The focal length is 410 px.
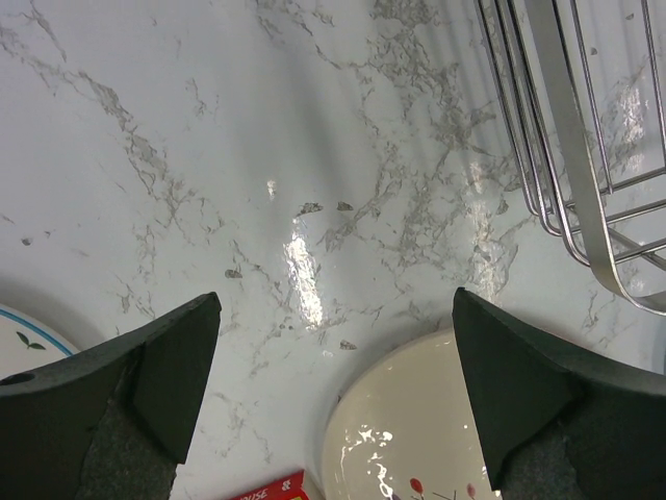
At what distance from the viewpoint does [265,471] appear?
292 millimetres

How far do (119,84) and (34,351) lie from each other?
17.5 cm

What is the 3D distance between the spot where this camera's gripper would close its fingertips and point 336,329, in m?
0.115

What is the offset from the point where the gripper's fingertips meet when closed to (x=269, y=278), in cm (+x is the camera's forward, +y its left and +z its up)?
(10.2, 4.1, 0.2)

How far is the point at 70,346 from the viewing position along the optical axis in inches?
9.72

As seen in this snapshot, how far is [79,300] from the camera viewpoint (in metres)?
0.256

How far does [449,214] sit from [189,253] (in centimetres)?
15.7

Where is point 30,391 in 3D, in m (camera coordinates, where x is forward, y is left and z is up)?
(0.065, 0.049, -0.022)

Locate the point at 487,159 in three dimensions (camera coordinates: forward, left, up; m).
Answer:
(0.230, -0.084, 0.052)

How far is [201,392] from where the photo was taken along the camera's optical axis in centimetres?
12.9

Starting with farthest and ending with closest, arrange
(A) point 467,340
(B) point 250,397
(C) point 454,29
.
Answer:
1. (B) point 250,397
2. (C) point 454,29
3. (A) point 467,340

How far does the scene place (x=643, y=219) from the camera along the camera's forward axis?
23.9 centimetres

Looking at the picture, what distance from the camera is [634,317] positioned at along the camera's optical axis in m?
0.257

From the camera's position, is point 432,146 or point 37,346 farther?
point 37,346

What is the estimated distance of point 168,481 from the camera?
0.105 meters

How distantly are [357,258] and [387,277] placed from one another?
2.2 cm

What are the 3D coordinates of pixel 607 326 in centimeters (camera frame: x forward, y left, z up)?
(25.9, -17.2, -4.8)

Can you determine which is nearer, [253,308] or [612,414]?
[612,414]

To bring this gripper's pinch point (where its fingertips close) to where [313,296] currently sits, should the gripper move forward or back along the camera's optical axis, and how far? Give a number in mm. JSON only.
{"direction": "forward", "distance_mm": 105}

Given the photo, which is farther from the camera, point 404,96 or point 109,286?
point 109,286

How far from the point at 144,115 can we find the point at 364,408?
22.4cm

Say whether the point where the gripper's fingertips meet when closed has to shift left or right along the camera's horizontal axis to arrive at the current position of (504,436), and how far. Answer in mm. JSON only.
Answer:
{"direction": "right", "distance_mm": 44}

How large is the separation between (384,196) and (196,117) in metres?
0.114

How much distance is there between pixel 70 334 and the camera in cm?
26.2

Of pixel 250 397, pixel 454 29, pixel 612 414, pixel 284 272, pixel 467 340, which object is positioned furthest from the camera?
pixel 250 397

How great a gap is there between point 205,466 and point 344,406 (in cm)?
11.5

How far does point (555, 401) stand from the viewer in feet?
0.260
